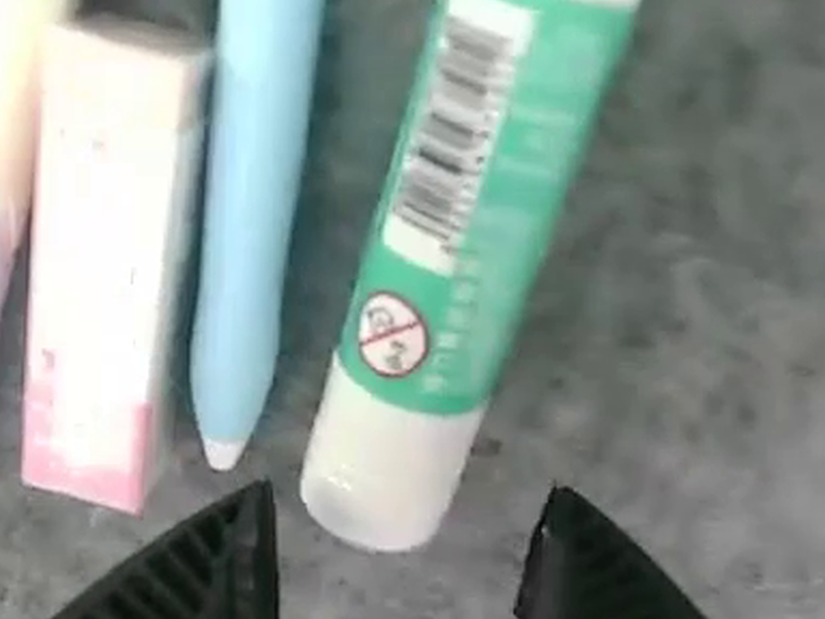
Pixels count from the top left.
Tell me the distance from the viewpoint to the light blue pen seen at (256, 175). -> I'd say 11.1 cm.
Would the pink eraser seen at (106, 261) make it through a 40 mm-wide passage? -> yes
